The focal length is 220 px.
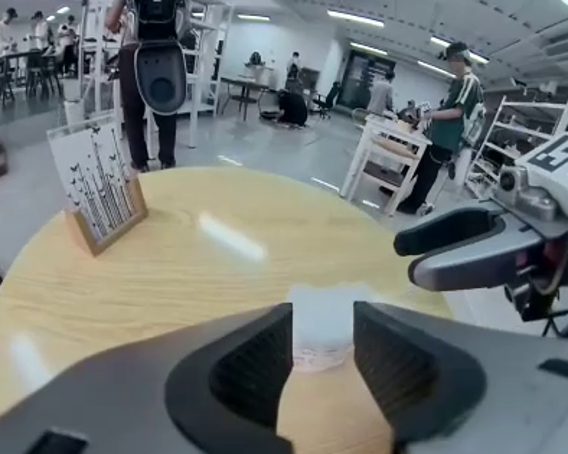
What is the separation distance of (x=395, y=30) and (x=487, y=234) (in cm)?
596.4

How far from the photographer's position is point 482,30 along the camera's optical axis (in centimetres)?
183.0

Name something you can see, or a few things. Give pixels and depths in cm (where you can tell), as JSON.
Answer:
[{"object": "backpack", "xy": [156, 46]}, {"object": "container", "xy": [322, 330], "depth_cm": 15.3}]

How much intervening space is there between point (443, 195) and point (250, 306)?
11.977 feet

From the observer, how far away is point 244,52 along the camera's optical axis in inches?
173.95

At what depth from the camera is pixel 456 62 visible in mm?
1204

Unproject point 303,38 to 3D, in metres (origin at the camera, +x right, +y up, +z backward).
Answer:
(0.313, 4.385, -3.959)

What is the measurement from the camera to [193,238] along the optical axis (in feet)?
0.988

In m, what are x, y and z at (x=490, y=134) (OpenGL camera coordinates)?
(3.922, 1.681, -2.796)

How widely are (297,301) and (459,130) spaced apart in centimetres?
204.9

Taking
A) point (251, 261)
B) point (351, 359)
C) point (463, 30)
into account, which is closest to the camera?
point (351, 359)

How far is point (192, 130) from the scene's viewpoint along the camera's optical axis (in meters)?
2.122

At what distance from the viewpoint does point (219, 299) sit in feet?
0.794

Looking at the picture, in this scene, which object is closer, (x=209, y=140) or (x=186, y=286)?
(x=186, y=286)

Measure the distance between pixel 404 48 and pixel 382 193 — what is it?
14.062 ft

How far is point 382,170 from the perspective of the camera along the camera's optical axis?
1.657m

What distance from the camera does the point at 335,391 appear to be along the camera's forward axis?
0.611ft
